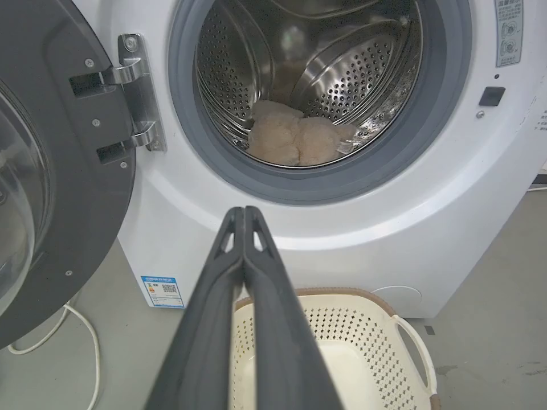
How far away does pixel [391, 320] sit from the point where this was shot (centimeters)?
47.1 centimeters
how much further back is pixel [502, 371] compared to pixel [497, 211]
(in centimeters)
14.2 centimeters
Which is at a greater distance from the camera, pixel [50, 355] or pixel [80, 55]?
pixel [50, 355]
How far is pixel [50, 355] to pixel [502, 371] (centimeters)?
90.3 centimeters
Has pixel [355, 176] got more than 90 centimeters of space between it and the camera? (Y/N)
N
